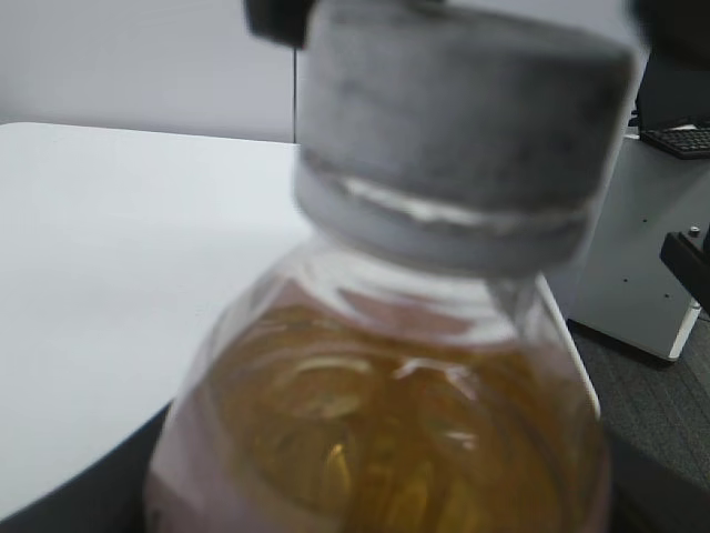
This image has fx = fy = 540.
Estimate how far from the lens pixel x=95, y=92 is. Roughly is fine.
Somewhere near 65 centimeters.
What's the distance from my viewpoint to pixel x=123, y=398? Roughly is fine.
Around 30 centimeters.
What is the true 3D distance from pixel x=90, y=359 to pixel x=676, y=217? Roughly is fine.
roughly 114 centimeters
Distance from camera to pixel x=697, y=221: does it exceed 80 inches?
No.
